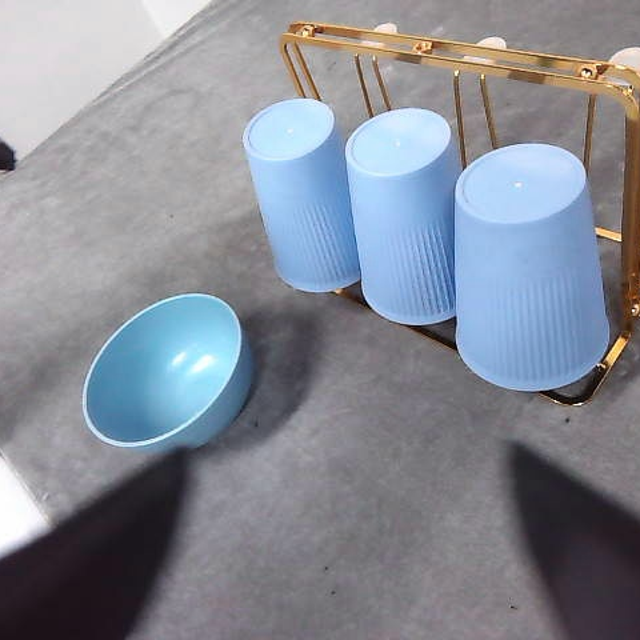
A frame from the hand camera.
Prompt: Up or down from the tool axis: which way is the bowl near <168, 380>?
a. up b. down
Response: b

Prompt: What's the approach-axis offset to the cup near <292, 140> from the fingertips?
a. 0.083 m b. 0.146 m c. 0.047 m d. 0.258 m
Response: d

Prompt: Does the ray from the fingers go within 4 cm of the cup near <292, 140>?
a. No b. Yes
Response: a

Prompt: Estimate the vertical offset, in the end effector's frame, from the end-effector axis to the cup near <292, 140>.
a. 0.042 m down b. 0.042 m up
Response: b

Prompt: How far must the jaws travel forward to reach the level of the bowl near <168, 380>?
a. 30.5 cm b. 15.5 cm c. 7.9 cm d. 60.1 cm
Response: a

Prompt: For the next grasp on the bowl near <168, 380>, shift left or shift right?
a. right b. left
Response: b

